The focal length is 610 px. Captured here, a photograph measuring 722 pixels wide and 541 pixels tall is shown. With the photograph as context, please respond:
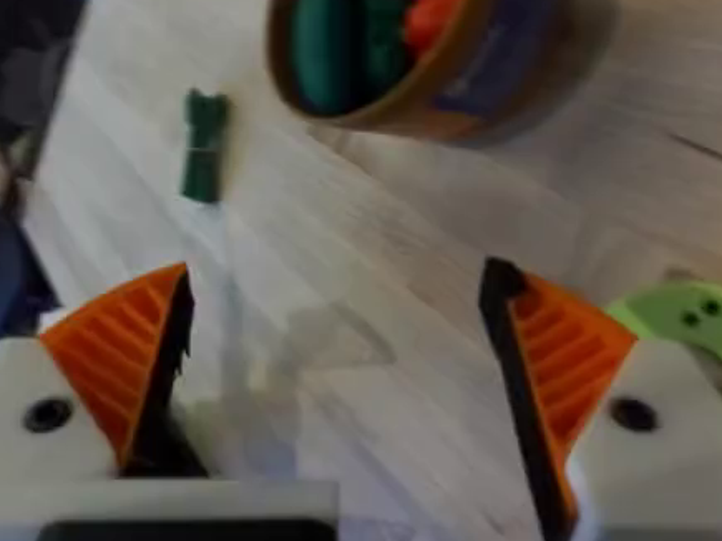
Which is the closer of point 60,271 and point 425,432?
point 425,432

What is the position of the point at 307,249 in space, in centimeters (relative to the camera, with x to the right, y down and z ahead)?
(-3.9, -1.5, 43.8)

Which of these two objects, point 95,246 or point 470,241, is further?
point 95,246

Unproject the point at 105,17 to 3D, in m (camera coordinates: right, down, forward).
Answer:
(-0.314, -0.312, 0.720)

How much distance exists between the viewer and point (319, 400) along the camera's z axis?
16.56 inches

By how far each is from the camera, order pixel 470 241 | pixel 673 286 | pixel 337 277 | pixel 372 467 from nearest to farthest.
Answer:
pixel 673 286 → pixel 470 241 → pixel 372 467 → pixel 337 277

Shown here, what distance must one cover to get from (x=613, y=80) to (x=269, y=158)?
0.872ft

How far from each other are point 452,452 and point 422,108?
190mm

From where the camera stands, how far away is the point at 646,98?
283mm

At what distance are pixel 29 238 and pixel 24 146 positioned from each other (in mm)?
372

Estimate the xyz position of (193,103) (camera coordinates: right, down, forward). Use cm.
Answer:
(-14.6, -14.5, 51.6)

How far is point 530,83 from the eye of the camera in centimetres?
30.6

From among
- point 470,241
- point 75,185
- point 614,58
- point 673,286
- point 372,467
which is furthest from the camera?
point 75,185

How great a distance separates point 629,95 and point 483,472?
0.203m

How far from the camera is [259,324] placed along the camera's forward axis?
1.547 ft

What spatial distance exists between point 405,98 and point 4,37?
2.084 metres

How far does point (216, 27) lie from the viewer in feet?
1.786

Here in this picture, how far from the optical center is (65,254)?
0.761 m

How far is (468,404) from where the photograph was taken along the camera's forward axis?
0.340 meters

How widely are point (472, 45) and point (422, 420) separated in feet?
0.692

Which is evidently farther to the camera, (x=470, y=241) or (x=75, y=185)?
(x=75, y=185)

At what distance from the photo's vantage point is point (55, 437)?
14.2 cm

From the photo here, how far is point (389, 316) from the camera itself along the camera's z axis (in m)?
0.382
